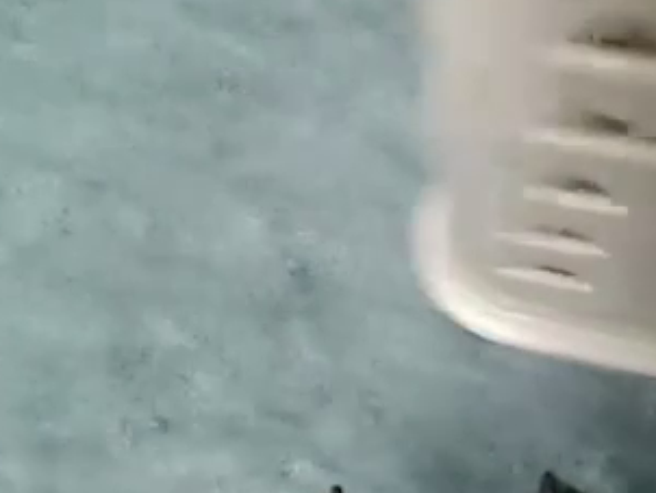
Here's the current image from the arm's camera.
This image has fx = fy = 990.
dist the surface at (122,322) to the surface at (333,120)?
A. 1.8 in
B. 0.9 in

A

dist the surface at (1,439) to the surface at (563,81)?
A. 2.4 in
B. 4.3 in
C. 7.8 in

B

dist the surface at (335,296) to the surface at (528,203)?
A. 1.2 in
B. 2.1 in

B

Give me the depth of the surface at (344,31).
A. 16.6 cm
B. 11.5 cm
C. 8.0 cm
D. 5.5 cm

A

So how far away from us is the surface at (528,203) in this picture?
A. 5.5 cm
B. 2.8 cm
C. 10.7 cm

C

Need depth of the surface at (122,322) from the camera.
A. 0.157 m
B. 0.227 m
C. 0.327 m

A

